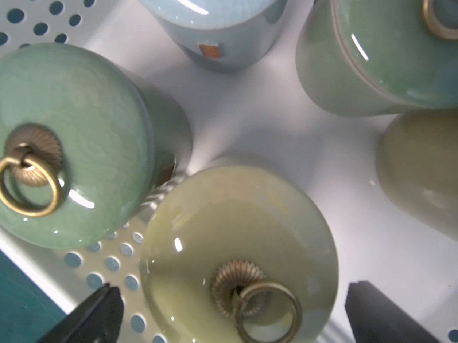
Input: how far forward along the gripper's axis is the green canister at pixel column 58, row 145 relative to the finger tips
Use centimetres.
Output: 1.9
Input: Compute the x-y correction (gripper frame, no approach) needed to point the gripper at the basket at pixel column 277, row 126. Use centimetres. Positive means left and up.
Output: (-3.3, +3.2)
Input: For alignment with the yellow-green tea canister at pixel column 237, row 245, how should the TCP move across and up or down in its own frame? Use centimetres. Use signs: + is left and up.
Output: (-0.2, +2.3)
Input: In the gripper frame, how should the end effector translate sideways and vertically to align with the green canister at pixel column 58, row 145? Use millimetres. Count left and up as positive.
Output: (+62, +55)
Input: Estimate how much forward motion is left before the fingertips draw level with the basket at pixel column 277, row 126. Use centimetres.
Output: 10.7
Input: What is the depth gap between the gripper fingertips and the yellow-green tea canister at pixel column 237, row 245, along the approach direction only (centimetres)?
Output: 0.6
